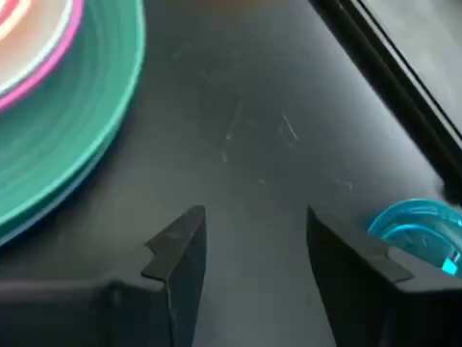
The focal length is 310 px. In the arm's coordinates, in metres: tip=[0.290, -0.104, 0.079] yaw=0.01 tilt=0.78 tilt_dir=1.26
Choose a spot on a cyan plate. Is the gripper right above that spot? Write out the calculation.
Cyan plate: at (439, 242)
Where the gripper would land: (198, 253)
Offset right in the picture ≈ 0.201 m
Offset up in the picture ≈ 0.015 m
Picture right, in the arm's axes = (cos(yaw), sin(yaw)) = (cos(0.01), sin(0.01)) = (1.000, 0.010)
Picture up, in the arm's axes = (-sin(yaw), cos(yaw)) = (-0.010, 1.000)
Move = offset right × picture right + offset up × picture up = 0.201 × (1.000, 0.010) + 0.015 × (-0.010, 1.000) = (0.201, 0.017) m
New position = tip + move = (0.290, -0.104) + (0.201, 0.017) = (0.491, -0.087) m
Distance to move = √(0.201² + 0.017²) = 0.202 m
Lined up (within 0.02 m)? 0.202 ≥ 0.02, so no
